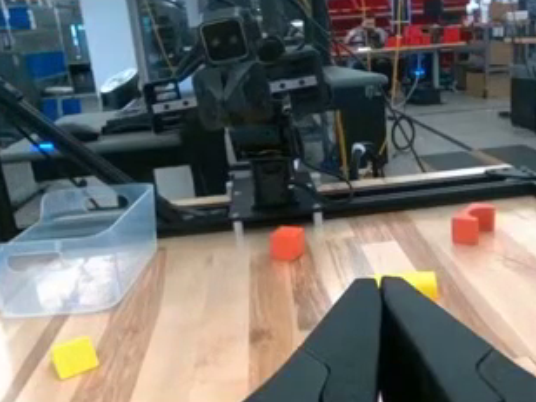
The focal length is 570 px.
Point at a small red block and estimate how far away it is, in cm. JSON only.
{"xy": [482, 211], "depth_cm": 68.7}
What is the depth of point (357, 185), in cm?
88.6
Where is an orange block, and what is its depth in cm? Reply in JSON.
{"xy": [289, 235], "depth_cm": 64.7}
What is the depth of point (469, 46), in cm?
496.5
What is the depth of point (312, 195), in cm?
77.7
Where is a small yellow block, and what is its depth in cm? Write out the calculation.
Location: (72, 354)
Edge pixels: (55, 363), (94, 350)
Apparent span = sqrt((94 - 55)^2 + (363 - 350)^2) = 41 px
Physical span ≈ 3.2 cm
Distance from the camera = focal length * physical span / apparent span = 570 * 3.2 / 41 = 44.5 cm
